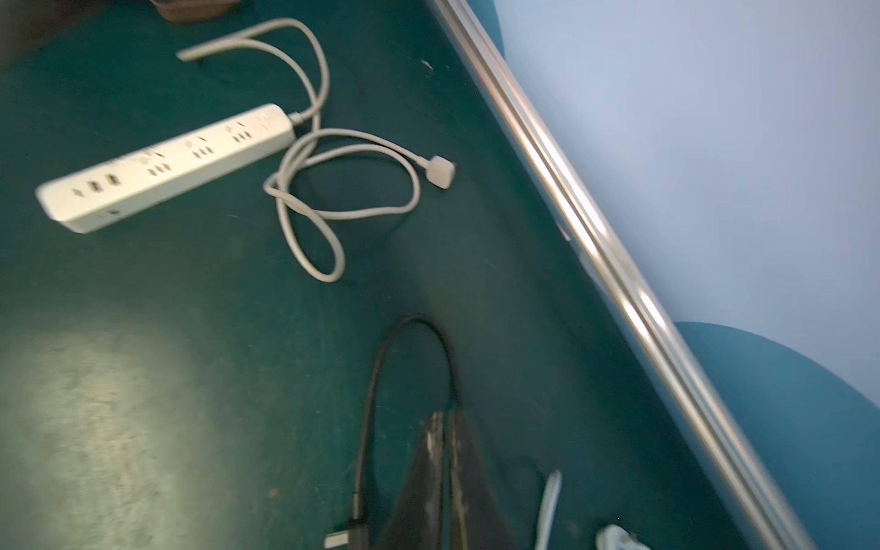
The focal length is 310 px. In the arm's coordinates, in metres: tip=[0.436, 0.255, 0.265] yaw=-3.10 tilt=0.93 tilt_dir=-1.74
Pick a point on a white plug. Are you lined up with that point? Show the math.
White plug: pixel (99, 195)
Spot straight below the gripper: (441, 435)
Error right in the image ≈ -0.281 m
Error up in the image ≈ 0.179 m
Image right, in the arm's axes = (cos(yaw), sin(yaw)) = (cos(-3.10), sin(-3.10)) = (-0.999, -0.042)
Image up, in the arm's axes = (-sin(yaw), cos(yaw)) = (0.042, -0.999)
Move = error right · image right + error up · image up = -0.281 · (-0.999, -0.042) + 0.179 · (0.042, -0.999) = (0.288, -0.167) m
New position = tip + move = (0.436, 0.255) + (0.288, -0.167) = (0.724, 0.088) m
Length of the move = √(0.288² + (-0.167)²) = 0.333 m
Lined up (within 0.02 m)? 0.333 ≥ 0.02, so no
